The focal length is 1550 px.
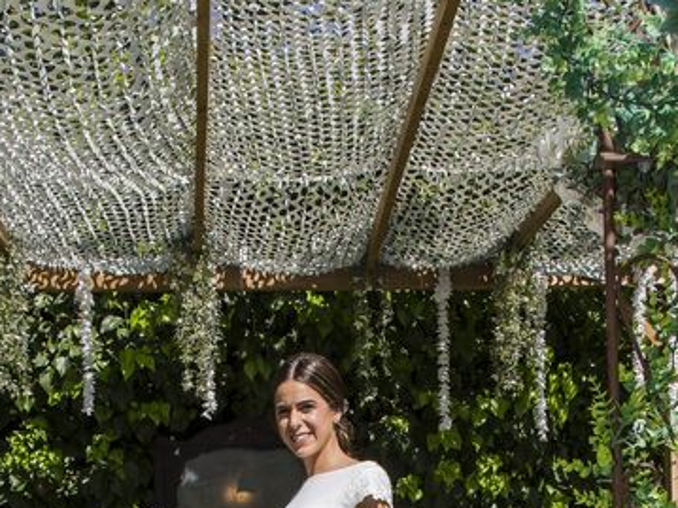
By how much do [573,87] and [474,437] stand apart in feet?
15.7

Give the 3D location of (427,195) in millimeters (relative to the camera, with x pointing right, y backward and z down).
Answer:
(312, -5451, -206)

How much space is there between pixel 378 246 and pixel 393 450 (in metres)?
1.35

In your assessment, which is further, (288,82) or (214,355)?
(214,355)

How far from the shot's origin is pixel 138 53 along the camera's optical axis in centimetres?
410

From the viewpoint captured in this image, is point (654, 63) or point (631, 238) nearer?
point (654, 63)

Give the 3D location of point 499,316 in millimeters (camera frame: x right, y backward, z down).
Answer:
(662, -6408, 257)

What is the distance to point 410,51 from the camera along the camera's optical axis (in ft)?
13.7

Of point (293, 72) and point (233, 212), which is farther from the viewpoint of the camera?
point (233, 212)

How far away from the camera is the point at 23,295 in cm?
602

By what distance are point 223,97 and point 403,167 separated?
791 mm

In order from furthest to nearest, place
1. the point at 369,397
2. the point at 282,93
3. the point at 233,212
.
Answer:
the point at 369,397 > the point at 233,212 > the point at 282,93

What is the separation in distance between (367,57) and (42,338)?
3.31m

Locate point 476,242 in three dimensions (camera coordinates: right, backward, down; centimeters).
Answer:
(54, -609, -4)

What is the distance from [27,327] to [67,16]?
260 cm

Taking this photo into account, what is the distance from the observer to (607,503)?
6720 mm

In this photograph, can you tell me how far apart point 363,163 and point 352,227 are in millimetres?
705

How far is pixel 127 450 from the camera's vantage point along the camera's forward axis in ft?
23.0

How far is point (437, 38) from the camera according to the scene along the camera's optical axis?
13.1ft

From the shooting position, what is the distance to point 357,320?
22.1 feet

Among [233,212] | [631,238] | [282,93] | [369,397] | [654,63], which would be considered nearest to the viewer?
[654,63]

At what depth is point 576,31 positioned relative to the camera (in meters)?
2.42

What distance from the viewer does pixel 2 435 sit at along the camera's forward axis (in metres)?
7.02
